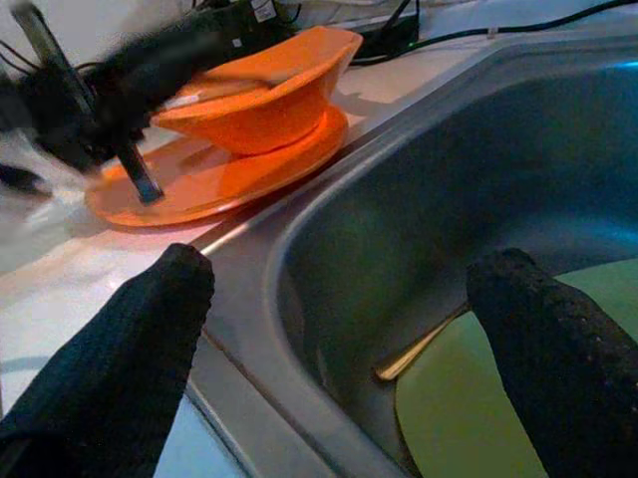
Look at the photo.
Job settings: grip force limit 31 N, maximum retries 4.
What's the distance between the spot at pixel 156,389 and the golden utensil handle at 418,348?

About 29.5 cm apart.

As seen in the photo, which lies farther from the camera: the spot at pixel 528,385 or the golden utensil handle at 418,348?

The more distant is the golden utensil handle at 418,348.

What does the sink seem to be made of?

The sink seems to be made of grey metal.

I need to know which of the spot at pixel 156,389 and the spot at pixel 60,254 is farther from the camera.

The spot at pixel 60,254, I'd say.

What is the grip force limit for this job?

31 N

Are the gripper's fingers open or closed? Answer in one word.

Open

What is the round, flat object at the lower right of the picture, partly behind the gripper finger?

A green plate

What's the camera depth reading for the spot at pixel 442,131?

It's about 32.5 cm away.

